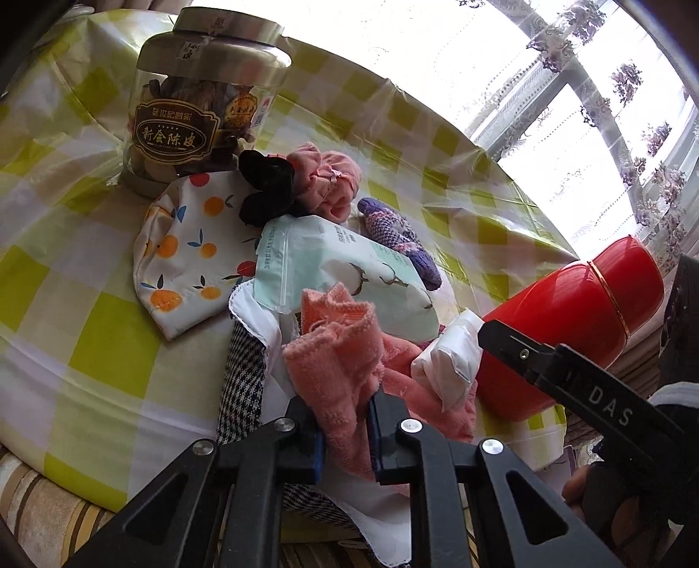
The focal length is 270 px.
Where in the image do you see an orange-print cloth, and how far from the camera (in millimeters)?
(192, 244), 169 millimeters

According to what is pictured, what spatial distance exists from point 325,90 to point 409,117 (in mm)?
174

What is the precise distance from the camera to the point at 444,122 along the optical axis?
0.453 metres

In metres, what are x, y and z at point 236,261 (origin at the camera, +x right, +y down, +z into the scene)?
(-0.080, -0.030, 0.188)

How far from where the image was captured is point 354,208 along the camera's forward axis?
32.8cm

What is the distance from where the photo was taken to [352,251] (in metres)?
0.181

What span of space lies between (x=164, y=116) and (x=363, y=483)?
0.828 ft

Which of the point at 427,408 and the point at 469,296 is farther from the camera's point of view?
the point at 469,296

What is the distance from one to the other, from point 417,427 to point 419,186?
1.605 ft

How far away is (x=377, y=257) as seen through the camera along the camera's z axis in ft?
0.634

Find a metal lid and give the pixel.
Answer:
(227,23)

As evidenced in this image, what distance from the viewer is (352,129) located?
41.6cm

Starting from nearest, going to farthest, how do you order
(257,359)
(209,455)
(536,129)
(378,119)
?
(209,455)
(257,359)
(378,119)
(536,129)

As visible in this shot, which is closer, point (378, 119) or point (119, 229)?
point (119, 229)

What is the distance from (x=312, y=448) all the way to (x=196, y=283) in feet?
0.455

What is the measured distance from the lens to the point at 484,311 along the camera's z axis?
0.357 m

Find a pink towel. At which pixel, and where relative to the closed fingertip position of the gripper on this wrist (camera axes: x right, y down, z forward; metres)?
(336, 362), offset (-0.002, -0.015, -0.042)

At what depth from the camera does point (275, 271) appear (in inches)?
6.07

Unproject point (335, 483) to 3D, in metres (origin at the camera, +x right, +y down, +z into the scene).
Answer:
(-0.004, 0.077, 0.095)

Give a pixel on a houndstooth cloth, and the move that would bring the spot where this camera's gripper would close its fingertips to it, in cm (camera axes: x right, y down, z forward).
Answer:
(243,385), offset (-4.7, 0.4, -1.5)

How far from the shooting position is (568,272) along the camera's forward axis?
0.193 metres
